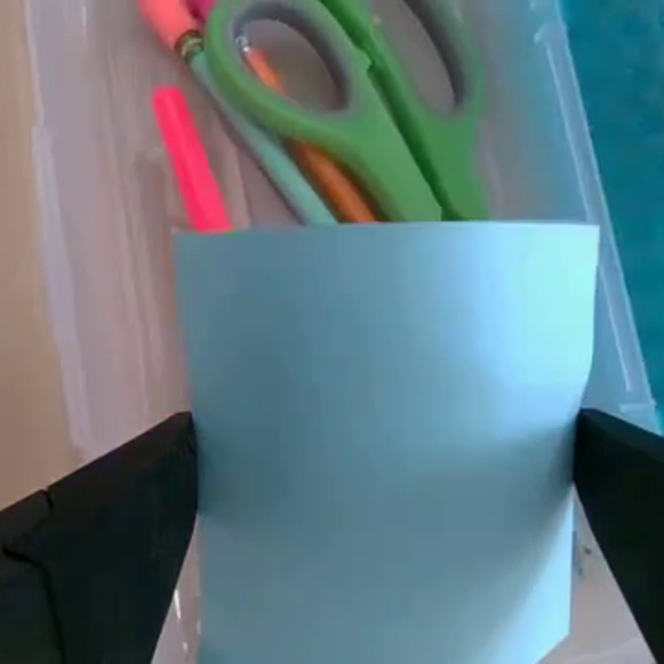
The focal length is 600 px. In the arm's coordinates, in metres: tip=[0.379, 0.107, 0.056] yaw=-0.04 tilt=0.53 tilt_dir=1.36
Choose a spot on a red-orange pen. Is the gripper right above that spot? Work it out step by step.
Red-orange pen: at (189, 157)
Spot straight below the gripper: (396, 434)
Gap right in the image ~ -0.048 m
Gap up in the image ~ 0.077 m
Image right, in the arm's axes = (cos(yaw), sin(yaw)) = (cos(-0.04), sin(-0.04)) = (0.999, -0.040)
Image up, in the arm's axes = (-sin(yaw), cos(yaw)) = (0.040, 0.999)
Move = gap right * image right + gap up * image up = -0.048 * (0.999, -0.040) + 0.077 * (0.040, 0.999) = (-0.045, 0.079) m
New position = tip + move = (0.379, 0.107) + (-0.045, 0.079) = (0.334, 0.186) m
Length of the move = sqrt((-0.045)**2 + 0.079**2) = 0.091 m
Lined up (within 0.02 m)? 0.091 >= 0.02, so no
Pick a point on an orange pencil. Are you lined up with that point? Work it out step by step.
Orange pencil: at (331, 181)
Spot straight below the gripper: (396, 434)
Gap right in the image ~ -0.009 m
Gap up in the image ~ 0.071 m
Image right, in the arm's axes = (cos(yaw), sin(yaw)) = (cos(-0.04), sin(-0.04)) = (0.999, -0.040)
Image up, in the arm's axes = (-sin(yaw), cos(yaw)) = (0.040, 0.999)
Move = gap right * image right + gap up * image up = -0.009 * (0.999, -0.040) + 0.071 * (0.040, 0.999) = (-0.006, 0.071) m
New position = tip + move = (0.379, 0.107) + (-0.006, 0.071) = (0.373, 0.178) m
Length of the move = sqrt((-0.006)**2 + 0.071**2) = 0.071 m
Lined up (within 0.02 m)? 0.071 >= 0.02, so no
